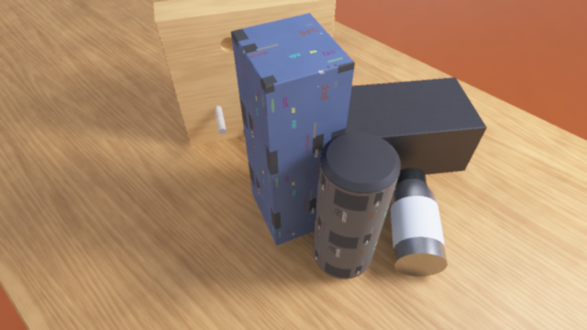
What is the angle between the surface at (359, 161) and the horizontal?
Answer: 0°.
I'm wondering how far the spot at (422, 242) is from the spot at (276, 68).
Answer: 18.7 cm.
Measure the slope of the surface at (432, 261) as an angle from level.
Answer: 90°.
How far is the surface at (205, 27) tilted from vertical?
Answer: 0°.
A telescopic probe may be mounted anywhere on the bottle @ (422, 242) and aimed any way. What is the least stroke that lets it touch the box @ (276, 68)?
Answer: 5.2 cm.
